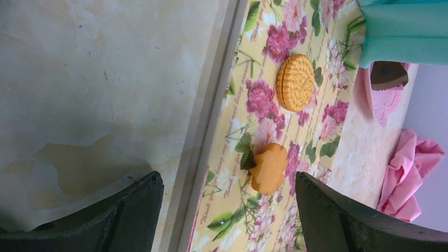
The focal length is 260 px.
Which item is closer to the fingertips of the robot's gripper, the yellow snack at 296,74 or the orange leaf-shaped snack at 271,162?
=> orange leaf-shaped snack
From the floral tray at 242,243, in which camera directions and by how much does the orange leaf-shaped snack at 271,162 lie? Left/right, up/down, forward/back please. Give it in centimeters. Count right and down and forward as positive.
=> [+2.2, -7.4, -2.2]
